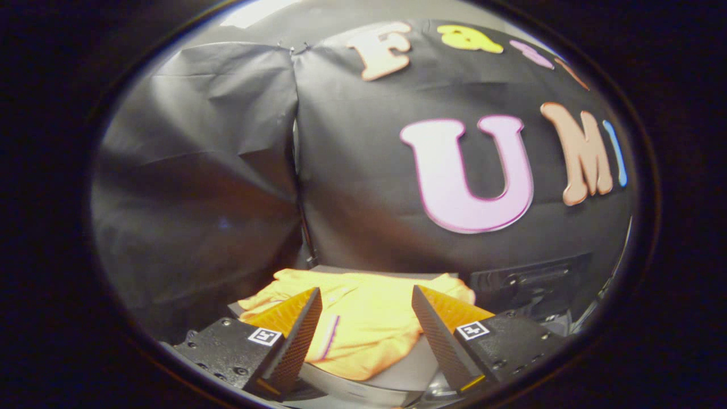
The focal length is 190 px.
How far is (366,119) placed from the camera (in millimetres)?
442

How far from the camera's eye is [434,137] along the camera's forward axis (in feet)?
1.25

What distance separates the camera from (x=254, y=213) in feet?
1.36

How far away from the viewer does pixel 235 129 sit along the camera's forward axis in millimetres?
359

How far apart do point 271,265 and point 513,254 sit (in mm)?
601

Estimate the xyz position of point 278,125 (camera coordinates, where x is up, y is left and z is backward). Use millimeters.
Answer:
(300, 270, -458)

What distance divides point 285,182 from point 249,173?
112 millimetres

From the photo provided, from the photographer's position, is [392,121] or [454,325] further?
[392,121]

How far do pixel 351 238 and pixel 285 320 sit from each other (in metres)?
0.40

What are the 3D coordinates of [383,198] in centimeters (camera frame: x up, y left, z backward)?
(3.6, -3.5, -43.7)

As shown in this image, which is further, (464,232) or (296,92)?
(296,92)

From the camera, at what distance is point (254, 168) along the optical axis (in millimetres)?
411

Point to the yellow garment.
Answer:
[363,324]

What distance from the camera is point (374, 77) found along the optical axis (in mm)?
424

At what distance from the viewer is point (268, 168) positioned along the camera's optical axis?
445mm

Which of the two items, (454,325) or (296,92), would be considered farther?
(296,92)

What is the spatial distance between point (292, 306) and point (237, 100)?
2.012 ft

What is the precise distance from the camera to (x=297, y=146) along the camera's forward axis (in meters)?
0.52
